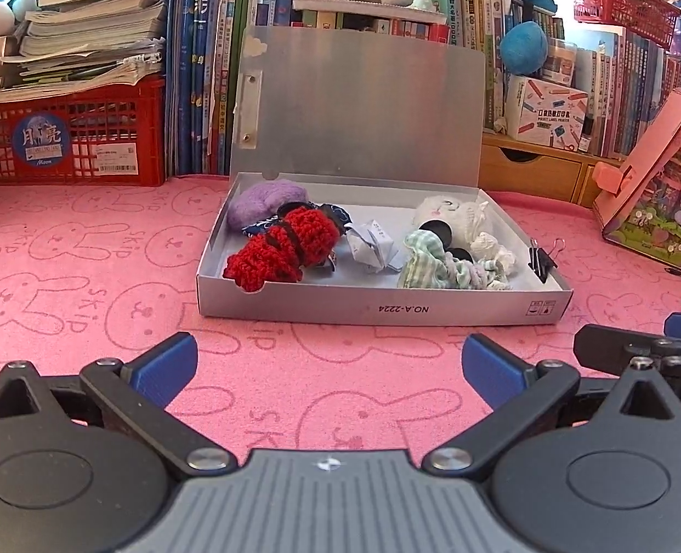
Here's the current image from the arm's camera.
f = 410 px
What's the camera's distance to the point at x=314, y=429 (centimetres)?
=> 22.2
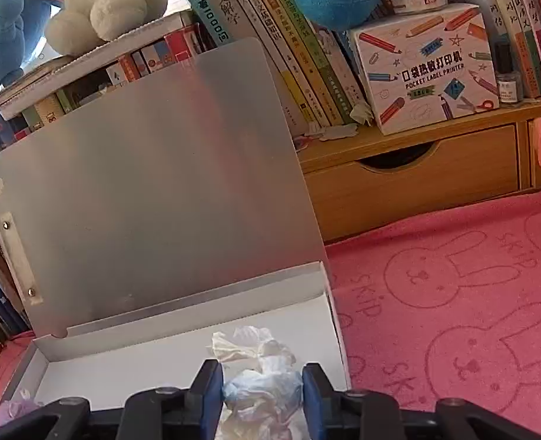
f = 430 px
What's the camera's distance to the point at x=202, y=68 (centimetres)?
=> 34.4
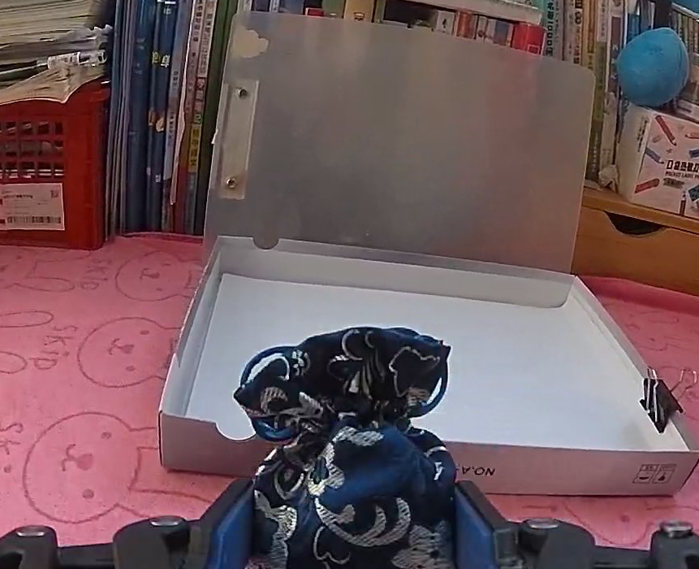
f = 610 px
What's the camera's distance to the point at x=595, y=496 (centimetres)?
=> 30.7
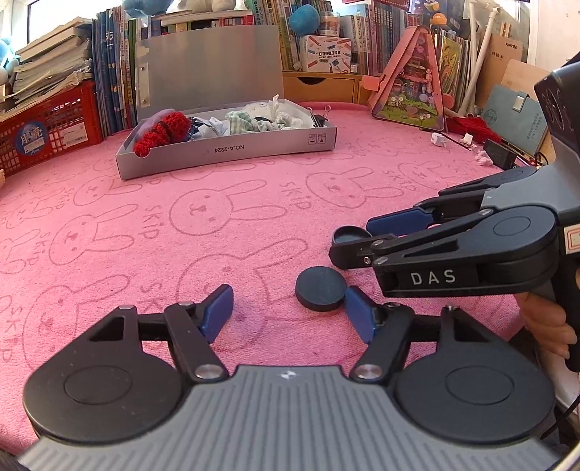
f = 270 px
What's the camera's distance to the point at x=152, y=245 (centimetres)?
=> 20.6
